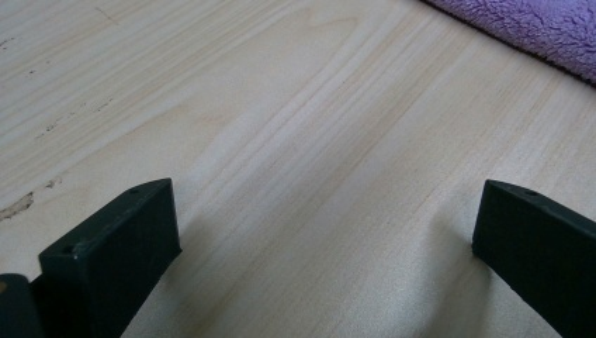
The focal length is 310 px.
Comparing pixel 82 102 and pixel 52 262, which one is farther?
pixel 82 102

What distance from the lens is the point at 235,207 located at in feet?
0.341

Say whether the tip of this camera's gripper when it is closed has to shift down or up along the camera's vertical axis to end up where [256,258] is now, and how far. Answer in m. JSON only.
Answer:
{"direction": "down", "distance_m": 0.021}

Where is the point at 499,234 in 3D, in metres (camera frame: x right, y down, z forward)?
(0.052, 0.017, 0.078)

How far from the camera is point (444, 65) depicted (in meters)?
0.133

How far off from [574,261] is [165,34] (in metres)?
0.164

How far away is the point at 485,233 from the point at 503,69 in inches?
3.43

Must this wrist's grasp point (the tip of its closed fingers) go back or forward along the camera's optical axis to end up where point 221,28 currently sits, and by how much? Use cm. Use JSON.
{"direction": "forward", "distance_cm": 3.0}

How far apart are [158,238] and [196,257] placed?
0.079 feet

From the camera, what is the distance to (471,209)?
104 mm

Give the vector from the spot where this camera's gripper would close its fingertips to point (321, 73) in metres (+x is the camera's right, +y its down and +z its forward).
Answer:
(0.000, -0.048, 0.017)

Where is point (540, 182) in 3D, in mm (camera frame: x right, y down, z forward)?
(86, 5, 108)

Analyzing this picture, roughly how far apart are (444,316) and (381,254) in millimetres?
24

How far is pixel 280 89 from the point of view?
0.127 meters

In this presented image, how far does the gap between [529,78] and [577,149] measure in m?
0.036

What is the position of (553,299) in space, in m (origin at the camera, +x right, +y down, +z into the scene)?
(0.054, 0.028, 0.065)

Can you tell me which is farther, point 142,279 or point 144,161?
point 144,161

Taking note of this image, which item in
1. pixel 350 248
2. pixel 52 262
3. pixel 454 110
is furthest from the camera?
pixel 454 110

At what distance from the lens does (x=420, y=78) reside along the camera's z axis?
5.10 inches

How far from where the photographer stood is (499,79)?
129 mm

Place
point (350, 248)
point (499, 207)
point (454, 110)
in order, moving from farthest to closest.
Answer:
point (454, 110) → point (350, 248) → point (499, 207)

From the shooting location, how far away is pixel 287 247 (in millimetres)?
98

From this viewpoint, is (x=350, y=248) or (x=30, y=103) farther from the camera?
(x=30, y=103)

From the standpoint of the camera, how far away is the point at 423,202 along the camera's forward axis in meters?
0.105

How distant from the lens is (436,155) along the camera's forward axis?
113 millimetres

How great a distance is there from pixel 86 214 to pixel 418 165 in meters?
0.117

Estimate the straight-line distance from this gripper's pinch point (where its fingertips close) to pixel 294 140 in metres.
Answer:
0.022
